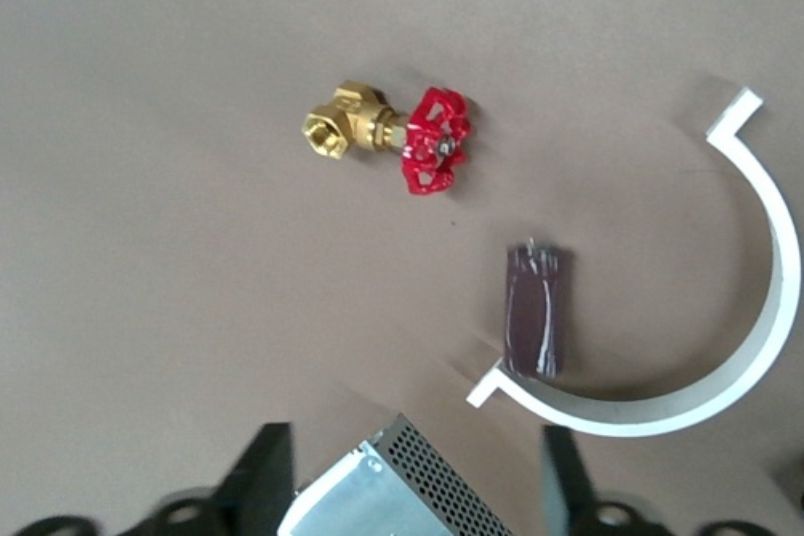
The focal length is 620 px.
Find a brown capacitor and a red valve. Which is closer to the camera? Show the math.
Brown capacitor: pixel (537, 311), depth ≈ 30.4 cm
Red valve: pixel (425, 141), depth ≈ 27.5 cm
Compare the depths: 27.5 < 30.4
Answer: red valve
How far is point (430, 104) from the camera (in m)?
0.28
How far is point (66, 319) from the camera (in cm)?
42.6
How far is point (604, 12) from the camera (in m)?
0.28
